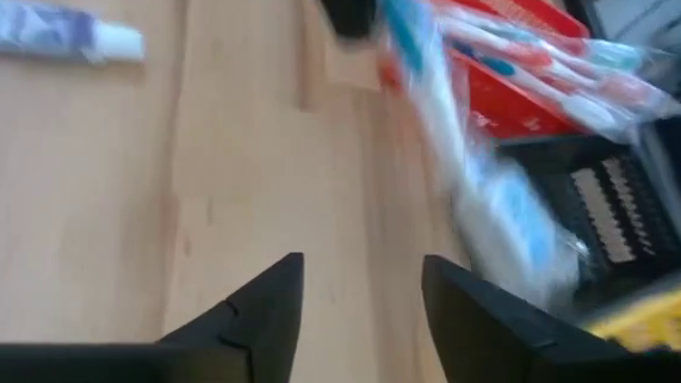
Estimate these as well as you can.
What is the true 3D distance from pixel column 354, row 346 to the toothbrush at column 445, row 124? (Unit: mm) No need to be exact. Use a full sentence.
The real-world distance between pixel column 354, row 346 and the toothbrush at column 445, row 124 is approximately 136 mm.
What is the true 3D distance from pixel column 629, row 334 to pixel column 299, row 97? (Unit: mm) No need to be exact. Use a full sentence.
The real-world distance between pixel column 629, row 334 and pixel column 299, row 97 is approximately 280 mm.
What is the true 3D distance from pixel column 279, row 90 to pixel column 5, row 302? (Unit: mm) No need to be exact. Use a full sentence.
The real-world distance between pixel column 279, row 90 and pixel column 5, row 302 is approximately 177 mm.
What is the true 3D distance from pixel column 68, row 301 to pixel column 669, row 328? (Unit: mm) No need to be exact. Use a full sentence.
The real-world distance between pixel column 68, row 301 and pixel column 669, row 328 is approximately 351 mm.
How far into the scene is the toothbrush at column 445, row 124, counting from the camera? (Unit: mm) No need to be exact. Use a full sentence.
Looking through the camera, the toothbrush at column 445, row 124 is about 124 mm away.
Camera distance of pixel column 669, row 328? (Unit: mm) No need to be exact. Use a full sentence.
Relative to the camera, pixel column 669, row 328 sits at a depth of 255 mm.
What's the depth of pixel column 5, row 302 in this frame? (Unit: mm) No need to be exact. Use a full sentence.
Pixel column 5, row 302 has a depth from the camera of 158 mm.
